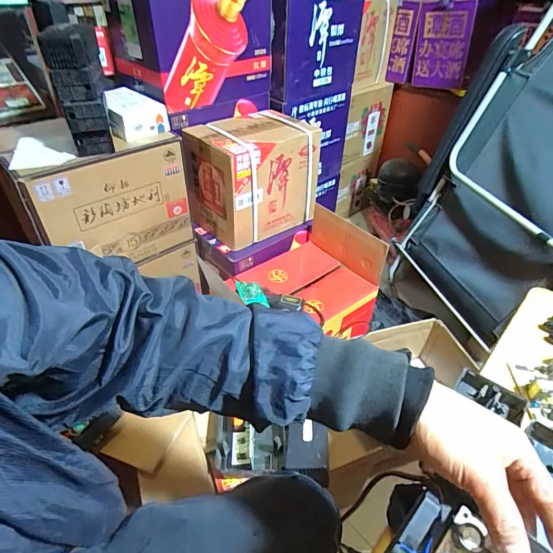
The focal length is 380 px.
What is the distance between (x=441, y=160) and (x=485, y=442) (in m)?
1.041

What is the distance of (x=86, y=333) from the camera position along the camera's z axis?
26.3 cm

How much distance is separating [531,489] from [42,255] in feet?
1.292

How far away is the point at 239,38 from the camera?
1.003m

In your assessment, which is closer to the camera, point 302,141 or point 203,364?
point 203,364

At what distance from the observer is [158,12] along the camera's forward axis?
826 millimetres

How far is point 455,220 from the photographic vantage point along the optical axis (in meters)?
1.127

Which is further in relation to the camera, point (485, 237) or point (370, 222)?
point (370, 222)

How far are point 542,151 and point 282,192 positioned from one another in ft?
2.140

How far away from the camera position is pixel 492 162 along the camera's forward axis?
3.460 ft

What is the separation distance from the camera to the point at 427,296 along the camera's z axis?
129.4 centimetres

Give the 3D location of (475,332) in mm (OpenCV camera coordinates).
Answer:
(552, 156, 1059)

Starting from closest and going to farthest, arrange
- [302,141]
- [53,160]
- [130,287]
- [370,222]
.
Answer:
[130,287], [53,160], [302,141], [370,222]

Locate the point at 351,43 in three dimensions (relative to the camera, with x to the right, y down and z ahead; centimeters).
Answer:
(23.8, -73.6, 120.8)

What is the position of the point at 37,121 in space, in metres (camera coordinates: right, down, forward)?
(-0.637, -0.412, 1.016)

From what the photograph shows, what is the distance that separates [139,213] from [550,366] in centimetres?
90.6

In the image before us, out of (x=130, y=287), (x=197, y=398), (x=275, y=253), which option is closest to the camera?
(x=130, y=287)

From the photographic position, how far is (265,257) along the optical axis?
1.129 metres

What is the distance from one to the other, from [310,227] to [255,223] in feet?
0.771

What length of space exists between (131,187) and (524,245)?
96.6cm

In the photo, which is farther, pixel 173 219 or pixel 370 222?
pixel 370 222

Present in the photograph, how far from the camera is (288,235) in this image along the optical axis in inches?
45.43

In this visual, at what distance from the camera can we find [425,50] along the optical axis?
4.638 ft
